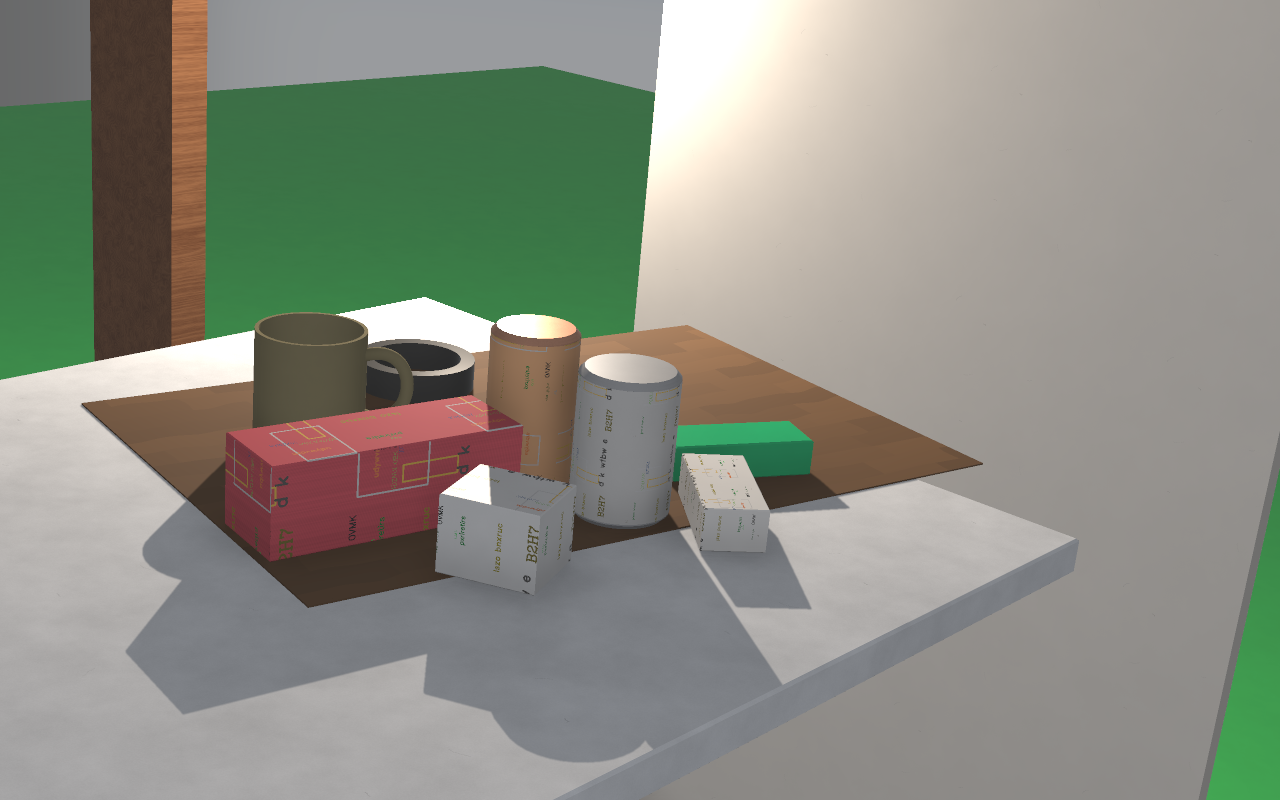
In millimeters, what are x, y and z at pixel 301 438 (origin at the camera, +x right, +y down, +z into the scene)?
(-227, 26, 1192)

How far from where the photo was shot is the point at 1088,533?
1.705 meters

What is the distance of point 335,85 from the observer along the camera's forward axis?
6721 mm

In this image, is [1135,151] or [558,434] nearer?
[558,434]

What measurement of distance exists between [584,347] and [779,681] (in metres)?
0.641

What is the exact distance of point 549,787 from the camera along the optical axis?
36.91 inches

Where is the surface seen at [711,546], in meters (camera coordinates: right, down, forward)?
(0.050, 0.102, 1.240)

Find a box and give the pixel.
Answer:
(723, 503)

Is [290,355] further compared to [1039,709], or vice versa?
[1039,709]

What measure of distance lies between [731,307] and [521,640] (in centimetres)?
90.9

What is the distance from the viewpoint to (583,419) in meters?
1.251

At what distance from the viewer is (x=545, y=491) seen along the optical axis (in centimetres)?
117.1

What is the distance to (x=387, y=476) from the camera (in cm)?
119.7

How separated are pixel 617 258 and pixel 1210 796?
263.1cm

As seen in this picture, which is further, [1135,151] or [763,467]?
[1135,151]

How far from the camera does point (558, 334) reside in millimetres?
1279

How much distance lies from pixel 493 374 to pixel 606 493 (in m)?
0.123

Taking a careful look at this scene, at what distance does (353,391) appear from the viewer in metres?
1.345
